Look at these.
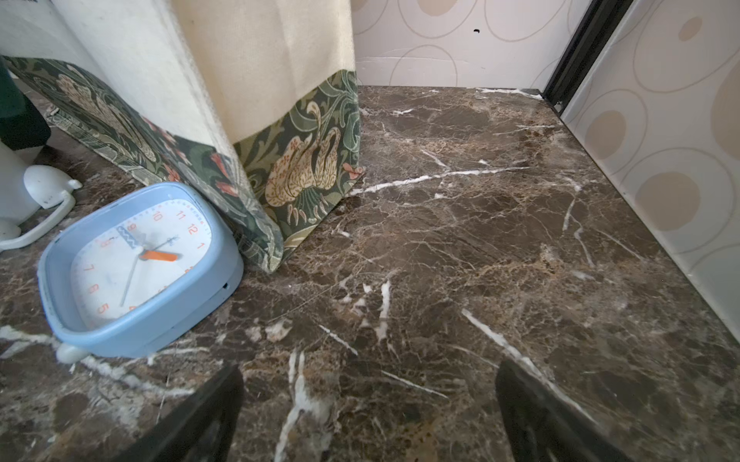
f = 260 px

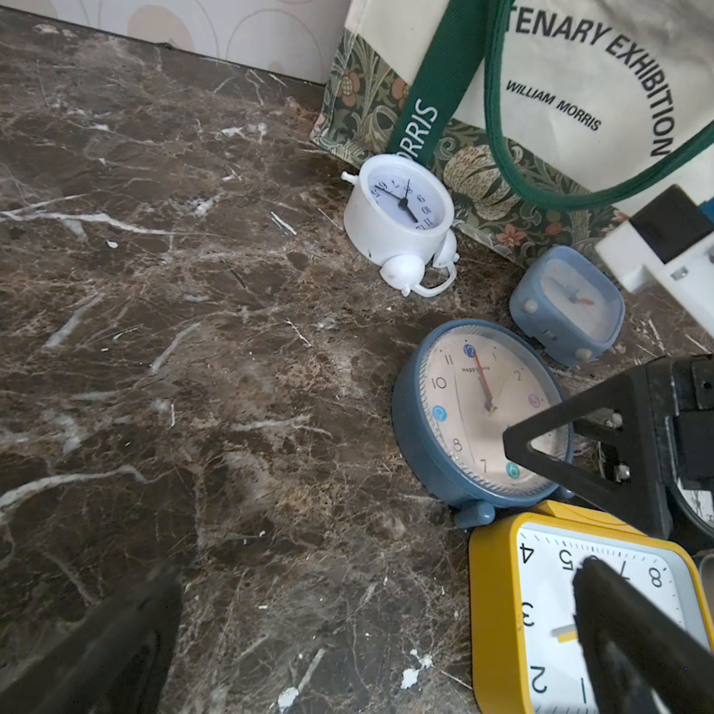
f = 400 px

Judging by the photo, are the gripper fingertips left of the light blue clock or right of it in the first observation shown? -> Right.
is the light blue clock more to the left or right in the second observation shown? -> Right.
